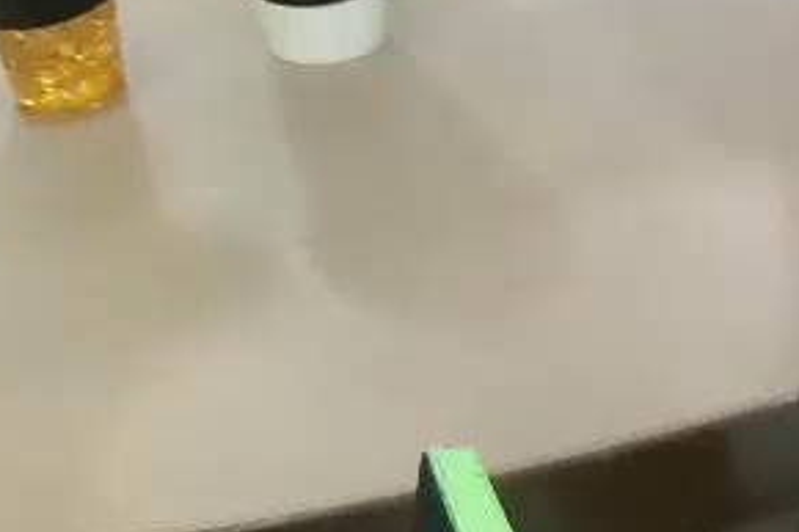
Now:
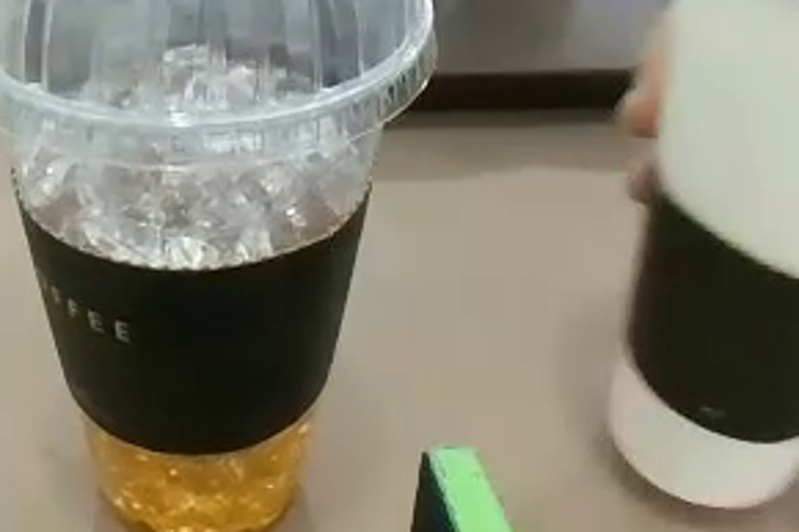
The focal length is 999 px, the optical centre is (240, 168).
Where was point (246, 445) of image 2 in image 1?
[77, 14]
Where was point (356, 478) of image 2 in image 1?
[162, 79]
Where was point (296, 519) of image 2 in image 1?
[125, 97]
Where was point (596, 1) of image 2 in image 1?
out of view
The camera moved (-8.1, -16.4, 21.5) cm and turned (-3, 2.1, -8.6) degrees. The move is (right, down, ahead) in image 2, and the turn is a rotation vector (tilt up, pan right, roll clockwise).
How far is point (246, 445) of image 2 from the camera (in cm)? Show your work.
Same point in image 1: (77, 14)
Lens distortion: small
With the camera's turn undone = (77, 14) rotated by (3, -2.1, 8.6) degrees = (67, -67)
Shift in y = -67 - 445 = -512 px
Pixels from centre = -67 - 168 = -235 px
Depth = (focal length * move down - pixels from centre * move ahead) / shift = (999 * (-16.4) - (-235) * 21.5) / (-512) = (-16383.6 - (-5052.5)) / (-512) = -11331.1 / (-512) = 22.1 cm
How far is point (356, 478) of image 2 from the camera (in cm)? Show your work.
Same point in image 1: (162, 79)
Lens distortion: too large to triangulate
Estimated depth: about 27.3 cm
